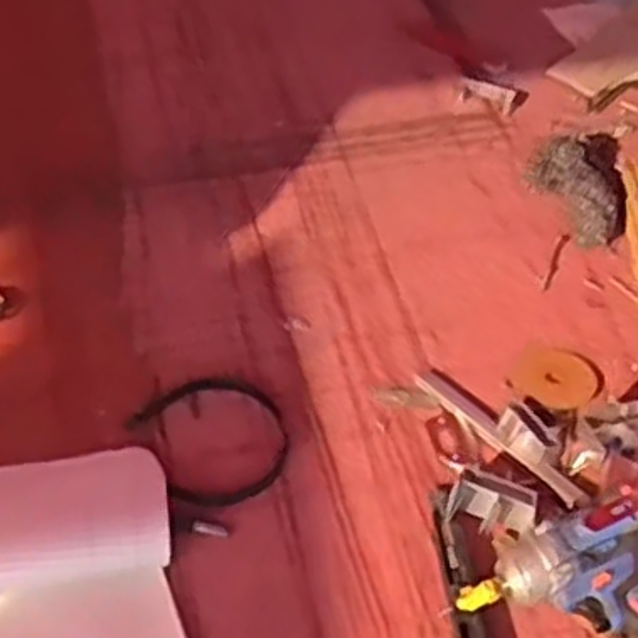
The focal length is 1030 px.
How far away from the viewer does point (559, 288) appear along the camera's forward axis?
3.658 ft

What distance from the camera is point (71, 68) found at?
1.39 metres

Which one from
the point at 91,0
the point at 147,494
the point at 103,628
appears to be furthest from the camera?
the point at 91,0

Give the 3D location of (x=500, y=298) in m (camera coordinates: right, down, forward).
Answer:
(0.190, -0.020, 1.097)

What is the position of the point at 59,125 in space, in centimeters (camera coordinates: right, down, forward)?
(-32.9, -24.3, 131.7)

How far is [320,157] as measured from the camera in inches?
48.68

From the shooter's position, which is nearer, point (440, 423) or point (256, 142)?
point (440, 423)

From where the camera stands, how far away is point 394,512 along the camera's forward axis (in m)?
0.91

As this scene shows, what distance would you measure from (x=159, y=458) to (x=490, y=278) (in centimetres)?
41.8

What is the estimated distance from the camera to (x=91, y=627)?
0.78m

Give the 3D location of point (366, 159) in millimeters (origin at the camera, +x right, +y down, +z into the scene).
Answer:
(55, -186, 1237)

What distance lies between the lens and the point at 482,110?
4.293 feet

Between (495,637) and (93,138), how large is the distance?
2.622ft

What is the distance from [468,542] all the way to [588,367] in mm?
262

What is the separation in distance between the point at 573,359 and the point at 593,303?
8.3 cm

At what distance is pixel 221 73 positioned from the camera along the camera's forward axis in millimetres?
1392

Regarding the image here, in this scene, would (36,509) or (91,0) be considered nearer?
(36,509)

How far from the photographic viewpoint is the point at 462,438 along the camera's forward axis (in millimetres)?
960

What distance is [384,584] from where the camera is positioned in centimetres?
85.0

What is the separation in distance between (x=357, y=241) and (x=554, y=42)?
608 mm

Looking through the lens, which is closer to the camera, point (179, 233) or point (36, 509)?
point (36, 509)

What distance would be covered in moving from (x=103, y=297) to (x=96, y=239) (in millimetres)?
79

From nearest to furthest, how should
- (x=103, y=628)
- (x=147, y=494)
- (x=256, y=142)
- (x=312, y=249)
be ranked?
(x=103, y=628) < (x=147, y=494) < (x=312, y=249) < (x=256, y=142)
